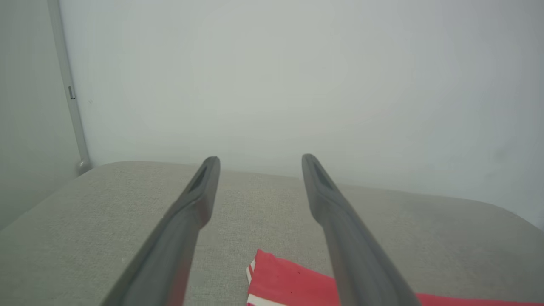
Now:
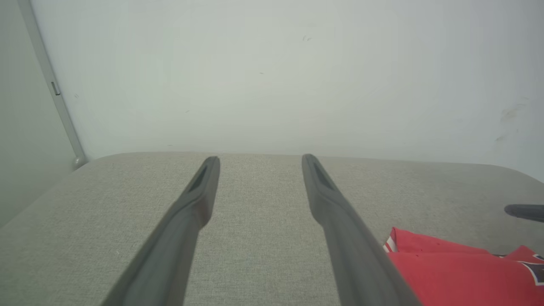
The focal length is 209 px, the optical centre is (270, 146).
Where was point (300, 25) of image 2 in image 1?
[309, 58]
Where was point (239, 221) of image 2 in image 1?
[240, 239]
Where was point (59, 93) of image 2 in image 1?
[74, 97]
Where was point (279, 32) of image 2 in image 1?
[289, 62]
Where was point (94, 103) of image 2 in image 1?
[107, 110]
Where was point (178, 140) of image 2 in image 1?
[183, 152]
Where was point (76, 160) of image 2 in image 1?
[80, 164]
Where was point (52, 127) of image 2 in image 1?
[62, 129]
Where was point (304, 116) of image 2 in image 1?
[305, 140]
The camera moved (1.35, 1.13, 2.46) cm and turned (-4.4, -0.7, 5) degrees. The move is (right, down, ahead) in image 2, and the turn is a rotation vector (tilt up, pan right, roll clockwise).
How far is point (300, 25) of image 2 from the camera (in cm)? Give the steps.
Match in image 1: (309, 58)
Lens distortion: small
Corrected for the turn = (309, 58) rotated by (4.4, 0.7, -5) degrees = (304, 35)
Parallax in y = 35 − 25 = 10 px
Pixels from centre = 35 − 146 = -111 px
Depth = (focal length × move down − pixels from centre × move ahead) / parallax = (209 × 1.13 − (-111) × 2.46) / 10 = (236.17 − (-273.06)) / 10 = 509.23 / 10 = 50.9 cm
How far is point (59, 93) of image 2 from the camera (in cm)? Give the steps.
Match in image 1: (74, 97)
Lens distortion: too large to triangulate
Depth by eye ≈ 54.9 cm
